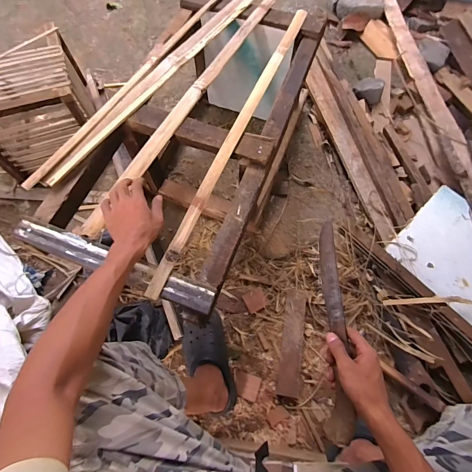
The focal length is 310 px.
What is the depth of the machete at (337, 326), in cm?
53.0
